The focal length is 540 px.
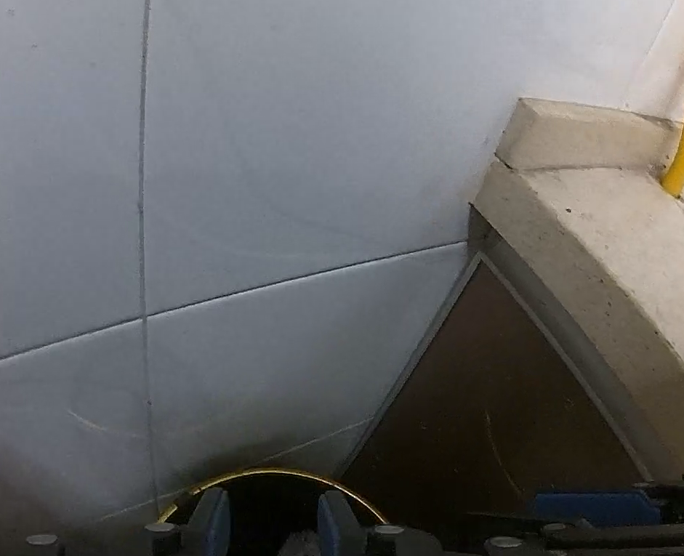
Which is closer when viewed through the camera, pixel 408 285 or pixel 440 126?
pixel 440 126

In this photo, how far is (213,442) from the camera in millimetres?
400

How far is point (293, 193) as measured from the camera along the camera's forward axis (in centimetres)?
25.6

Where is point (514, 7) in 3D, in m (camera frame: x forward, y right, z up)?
(0.234, 0.086, 0.135)

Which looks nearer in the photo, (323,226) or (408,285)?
(323,226)

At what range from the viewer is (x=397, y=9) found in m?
0.206

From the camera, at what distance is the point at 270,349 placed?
13.57 inches

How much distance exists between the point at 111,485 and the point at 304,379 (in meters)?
0.170

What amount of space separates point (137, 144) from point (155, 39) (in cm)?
4.3

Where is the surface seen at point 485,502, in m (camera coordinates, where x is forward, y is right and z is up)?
(0.418, 0.125, -0.183)

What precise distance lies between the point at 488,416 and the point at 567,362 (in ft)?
0.330

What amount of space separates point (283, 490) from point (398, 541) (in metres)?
0.376

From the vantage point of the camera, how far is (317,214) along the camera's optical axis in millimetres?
275

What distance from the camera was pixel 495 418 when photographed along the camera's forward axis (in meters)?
0.392

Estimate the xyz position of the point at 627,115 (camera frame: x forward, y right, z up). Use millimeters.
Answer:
(349, 211, 127)

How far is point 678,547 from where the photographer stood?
0.336 ft

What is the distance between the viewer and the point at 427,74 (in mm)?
242

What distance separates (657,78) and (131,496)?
1.753 ft

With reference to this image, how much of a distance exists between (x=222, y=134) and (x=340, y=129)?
57 millimetres

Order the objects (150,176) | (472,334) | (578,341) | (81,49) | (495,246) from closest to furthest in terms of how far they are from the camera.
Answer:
(81,49), (150,176), (578,341), (495,246), (472,334)

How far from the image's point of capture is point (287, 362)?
0.368 meters

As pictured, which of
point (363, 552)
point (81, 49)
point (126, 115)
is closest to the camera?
point (363, 552)
